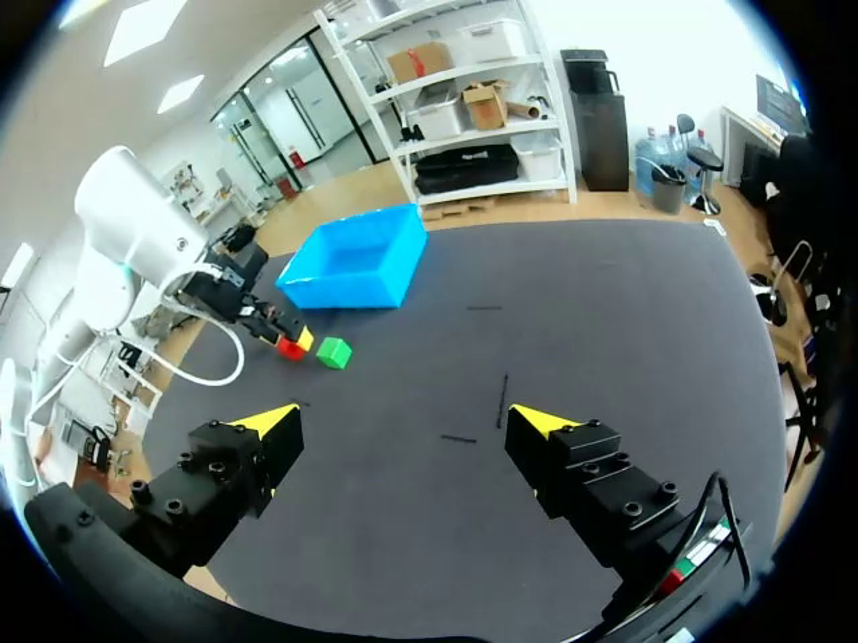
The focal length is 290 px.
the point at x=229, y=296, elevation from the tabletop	160 mm.
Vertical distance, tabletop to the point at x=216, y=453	223 mm.
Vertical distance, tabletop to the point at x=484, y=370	0 mm.
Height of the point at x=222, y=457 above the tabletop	221 mm.
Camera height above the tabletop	268 mm.
